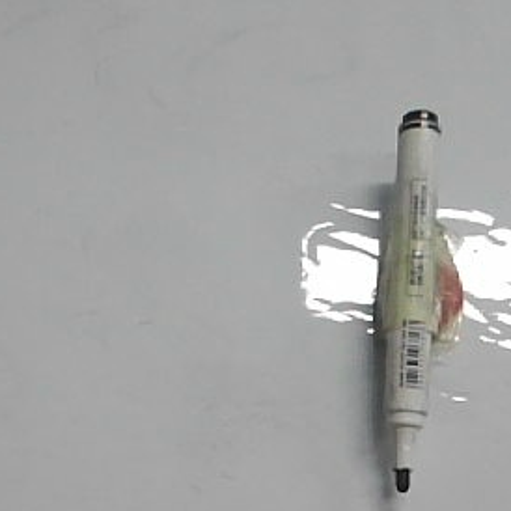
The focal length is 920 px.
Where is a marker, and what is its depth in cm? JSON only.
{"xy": [413, 237], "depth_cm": 32.2}
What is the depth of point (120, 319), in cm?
34.1
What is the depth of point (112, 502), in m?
0.317
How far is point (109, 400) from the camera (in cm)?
33.0
